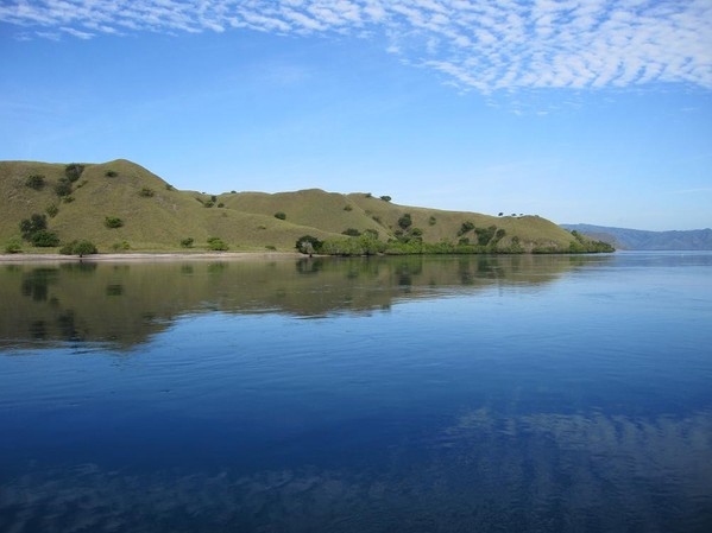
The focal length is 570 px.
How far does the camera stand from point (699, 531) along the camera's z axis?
9.74 m

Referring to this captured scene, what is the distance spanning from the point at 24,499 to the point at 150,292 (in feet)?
146

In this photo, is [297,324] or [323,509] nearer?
[323,509]

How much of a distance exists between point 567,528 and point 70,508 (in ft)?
29.2

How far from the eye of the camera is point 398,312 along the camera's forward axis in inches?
1504

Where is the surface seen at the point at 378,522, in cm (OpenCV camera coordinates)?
(39, 449, 998)

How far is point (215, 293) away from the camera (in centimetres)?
5245

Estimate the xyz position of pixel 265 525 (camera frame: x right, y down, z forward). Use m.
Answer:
(-1.57, 4.50, 9.90)

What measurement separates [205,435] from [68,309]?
30.4 meters

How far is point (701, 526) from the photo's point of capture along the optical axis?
32.4ft

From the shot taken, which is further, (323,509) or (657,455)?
(657,455)

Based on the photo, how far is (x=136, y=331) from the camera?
30018mm

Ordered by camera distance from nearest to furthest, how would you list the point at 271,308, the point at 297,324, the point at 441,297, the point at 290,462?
the point at 290,462, the point at 297,324, the point at 271,308, the point at 441,297

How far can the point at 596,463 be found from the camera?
1241 centimetres

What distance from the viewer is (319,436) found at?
14162mm

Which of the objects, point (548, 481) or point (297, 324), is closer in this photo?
point (548, 481)

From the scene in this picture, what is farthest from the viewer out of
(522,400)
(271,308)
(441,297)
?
(441,297)

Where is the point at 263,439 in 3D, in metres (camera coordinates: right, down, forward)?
(-2.26, 4.23, 13.89)

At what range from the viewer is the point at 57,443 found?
1376 cm

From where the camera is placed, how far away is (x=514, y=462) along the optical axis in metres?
12.5

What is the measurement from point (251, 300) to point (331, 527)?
37.2 meters

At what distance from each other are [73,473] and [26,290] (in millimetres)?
50115

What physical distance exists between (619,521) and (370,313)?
27837 mm
